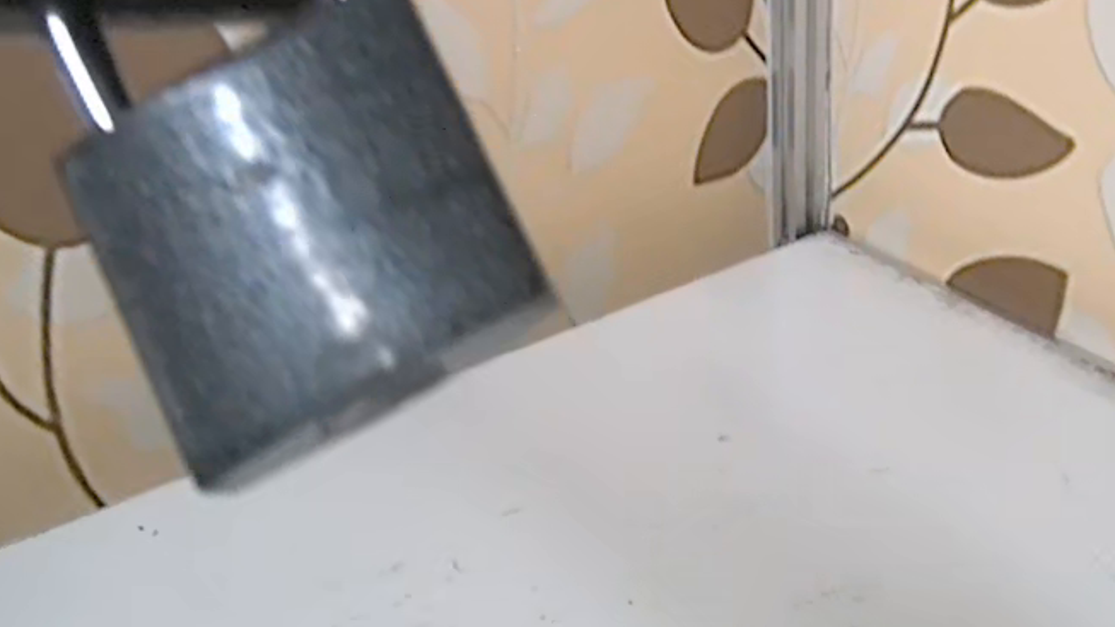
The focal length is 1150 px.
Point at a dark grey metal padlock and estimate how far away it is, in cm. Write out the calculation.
Position in the image: (321, 267)
Edge pixels: (102, 271), (460, 101)
Span in pixels = √((460 - 102)² + (271 - 101)²) = 396 px
Real span ≈ 3.1 cm
Distance = focal length × real span / span in pixels = 1150 × 3.1 / 396 = 9.0 cm
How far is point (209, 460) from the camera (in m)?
0.090
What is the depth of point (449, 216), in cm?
8.9
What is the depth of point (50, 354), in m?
0.657
